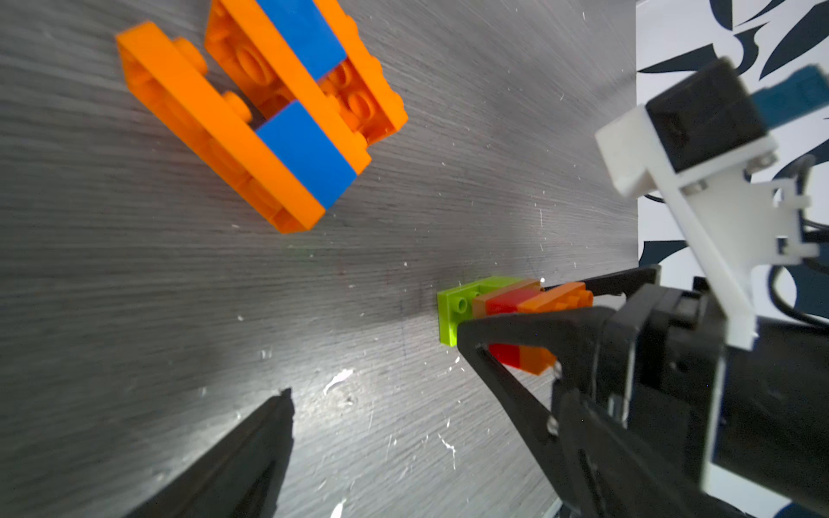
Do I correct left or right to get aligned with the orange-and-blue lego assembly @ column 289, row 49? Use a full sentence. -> Measured against the claw, the orange-and-blue lego assembly @ column 289, row 49 lies left.
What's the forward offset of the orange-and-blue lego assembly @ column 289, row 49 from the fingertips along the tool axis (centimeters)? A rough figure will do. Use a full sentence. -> Depth-wise, along the approach, the orange-and-blue lego assembly @ column 289, row 49 lies in front of the fingers by 5 cm.
